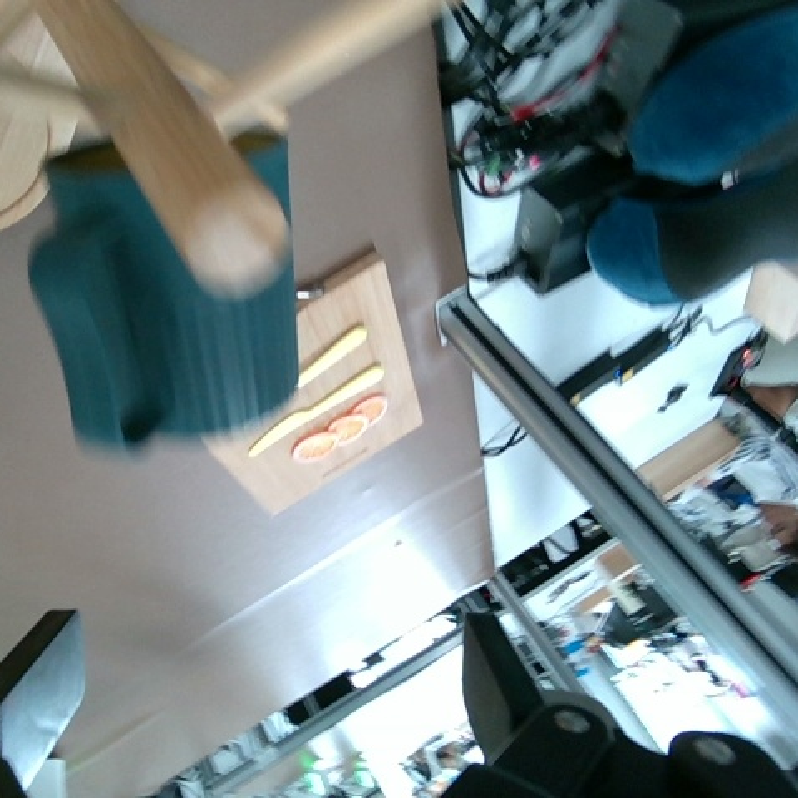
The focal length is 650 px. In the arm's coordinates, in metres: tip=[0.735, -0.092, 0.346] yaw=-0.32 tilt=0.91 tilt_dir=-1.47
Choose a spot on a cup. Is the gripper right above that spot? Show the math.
Cup: pixel (168, 300)
Going straight down, the gripper lands at: (2, 102)
Error right in the picture ≈ 0.012 m
Error up in the picture ≈ 0.048 m (measured parallel to the ground, though from here the point appears below the landing spot)
Picture right, in the arm's axes = (cos(yaw), sin(yaw)) = (cos(-0.32), sin(-0.32)) = (0.949, -0.315)
Picture up, in the arm's axes = (-sin(yaw), cos(yaw)) = (0.315, 0.949)
Move = error right · picture right + error up · picture up = 0.012 · (0.949, -0.315) + 0.048 · (0.315, 0.949) = (0.027, 0.042) m
Goal = tip + move = (0.735, -0.092) + (0.027, 0.042) = (0.762, -0.050) m
Length of the move = √(0.027² + 0.042²) = 0.050 m
Lined up (within 0.02 m)? 0.050 ≥ 0.02, so no
